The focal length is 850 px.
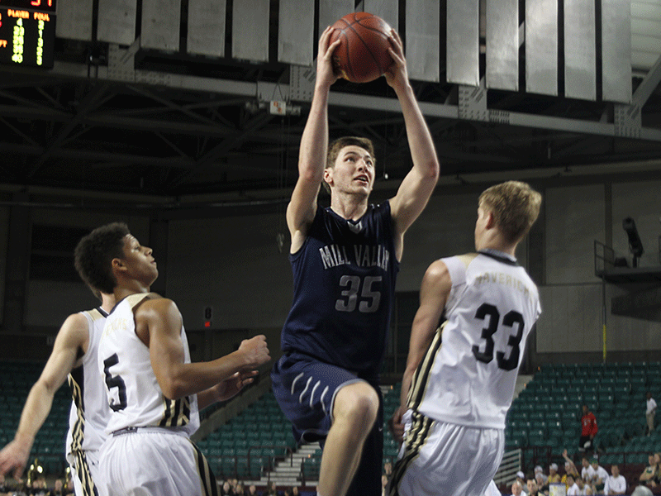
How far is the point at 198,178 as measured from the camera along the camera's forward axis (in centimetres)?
2804

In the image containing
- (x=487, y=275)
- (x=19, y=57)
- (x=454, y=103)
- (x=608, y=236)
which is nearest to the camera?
(x=487, y=275)

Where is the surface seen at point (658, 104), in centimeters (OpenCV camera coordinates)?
(913, -399, 2372)

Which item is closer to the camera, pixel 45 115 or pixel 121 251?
pixel 121 251

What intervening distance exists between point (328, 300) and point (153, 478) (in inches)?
47.8

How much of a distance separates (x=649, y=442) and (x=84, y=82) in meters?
13.9

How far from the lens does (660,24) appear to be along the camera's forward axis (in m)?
22.5

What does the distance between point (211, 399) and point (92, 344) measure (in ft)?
2.64

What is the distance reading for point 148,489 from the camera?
4.02 meters

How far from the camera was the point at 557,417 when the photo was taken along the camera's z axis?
63.8 ft

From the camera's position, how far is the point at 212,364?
4135 millimetres

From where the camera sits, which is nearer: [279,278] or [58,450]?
[58,450]

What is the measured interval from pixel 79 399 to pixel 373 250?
6.90 ft

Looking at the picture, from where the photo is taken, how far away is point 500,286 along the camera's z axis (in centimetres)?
414

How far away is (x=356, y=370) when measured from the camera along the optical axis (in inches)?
170

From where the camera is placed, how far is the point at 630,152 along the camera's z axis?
77.0 ft

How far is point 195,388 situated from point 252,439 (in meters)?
17.5

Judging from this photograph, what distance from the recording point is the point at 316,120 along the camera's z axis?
4156 millimetres

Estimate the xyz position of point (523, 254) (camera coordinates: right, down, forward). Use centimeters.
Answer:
(560, 18, 2464)

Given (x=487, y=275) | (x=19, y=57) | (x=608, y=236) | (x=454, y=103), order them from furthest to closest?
(x=608, y=236) → (x=454, y=103) → (x=19, y=57) → (x=487, y=275)

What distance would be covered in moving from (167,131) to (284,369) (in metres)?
17.7

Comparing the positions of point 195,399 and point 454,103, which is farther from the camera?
point 454,103

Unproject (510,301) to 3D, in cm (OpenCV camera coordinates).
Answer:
(88, 26, 415)
